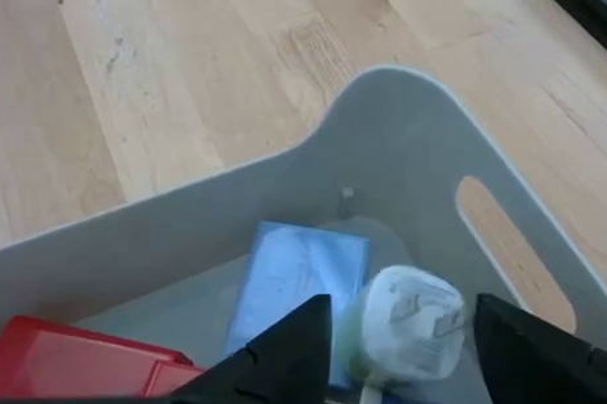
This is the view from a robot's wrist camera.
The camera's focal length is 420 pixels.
* **required lateral move for the light-blue block near x=295, y=281:** Left
* **finger alignment to the white roll near x=412, y=319:** Right: 0.3 cm / down: 0.3 cm
* **Cam-frame gripper up/down to face the red block near x=72, y=365:** Down
* **the red block near x=72, y=365 L/R of the jaws:** Left
